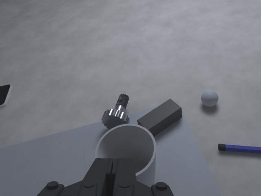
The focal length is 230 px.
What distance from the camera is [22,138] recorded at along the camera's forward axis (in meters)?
0.455

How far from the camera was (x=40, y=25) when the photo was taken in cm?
78.7

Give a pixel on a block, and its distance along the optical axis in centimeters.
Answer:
(161, 117), 39.1 centimeters

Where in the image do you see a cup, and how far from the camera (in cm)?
(130, 147), 34.2 cm

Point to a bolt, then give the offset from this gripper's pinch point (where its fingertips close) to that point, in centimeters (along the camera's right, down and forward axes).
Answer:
(117, 114), offset (-1.2, -1.7, 25.4)

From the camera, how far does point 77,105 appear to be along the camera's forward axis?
0.491 metres

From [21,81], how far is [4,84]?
48 mm

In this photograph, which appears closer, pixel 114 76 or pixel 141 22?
pixel 114 76

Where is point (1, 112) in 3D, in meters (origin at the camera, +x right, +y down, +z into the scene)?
(-0.287, 0.031, 0.521)

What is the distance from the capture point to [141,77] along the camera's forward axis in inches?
20.24

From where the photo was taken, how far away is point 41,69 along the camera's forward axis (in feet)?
1.989

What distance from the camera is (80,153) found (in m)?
0.405

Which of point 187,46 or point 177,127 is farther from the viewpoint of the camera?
point 187,46

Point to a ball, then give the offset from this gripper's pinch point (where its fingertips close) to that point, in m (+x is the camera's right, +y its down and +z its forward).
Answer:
[209, 98], offset (0.146, -0.044, 0.269)

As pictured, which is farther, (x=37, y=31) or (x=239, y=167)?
(x=37, y=31)

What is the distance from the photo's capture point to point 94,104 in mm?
483

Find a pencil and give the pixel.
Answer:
(239, 148)

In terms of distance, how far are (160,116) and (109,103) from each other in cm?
12.7

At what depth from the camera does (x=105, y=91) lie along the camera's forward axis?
0.504m

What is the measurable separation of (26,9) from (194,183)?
0.886m

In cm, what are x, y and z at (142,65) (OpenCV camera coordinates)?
(2.7, -7.5, 54.2)

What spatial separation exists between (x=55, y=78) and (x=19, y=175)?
0.810ft
